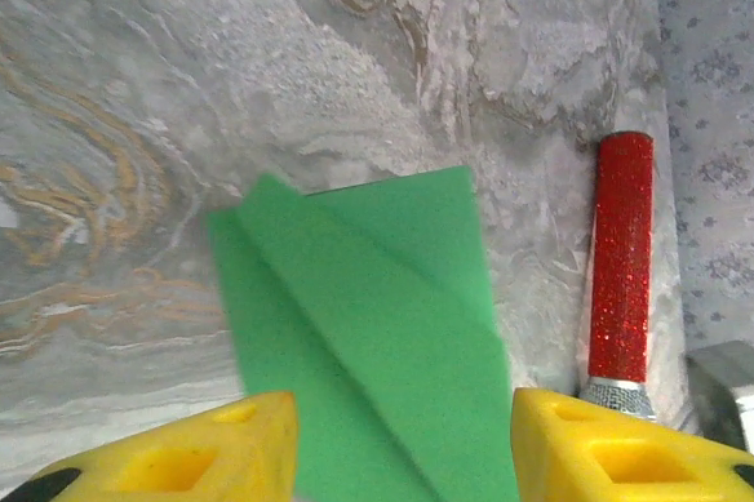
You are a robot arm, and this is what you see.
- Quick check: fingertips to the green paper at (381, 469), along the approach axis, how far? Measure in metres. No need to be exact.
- 0.07 metres.
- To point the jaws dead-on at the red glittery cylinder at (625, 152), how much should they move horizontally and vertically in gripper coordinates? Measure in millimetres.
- Right 169 millimetres; down 41 millimetres.
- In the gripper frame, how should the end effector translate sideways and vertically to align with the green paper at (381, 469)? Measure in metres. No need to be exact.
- Left 0.01 metres; down 0.10 metres.
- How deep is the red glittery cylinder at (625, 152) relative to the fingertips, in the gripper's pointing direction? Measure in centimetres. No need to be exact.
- 30 centimetres.
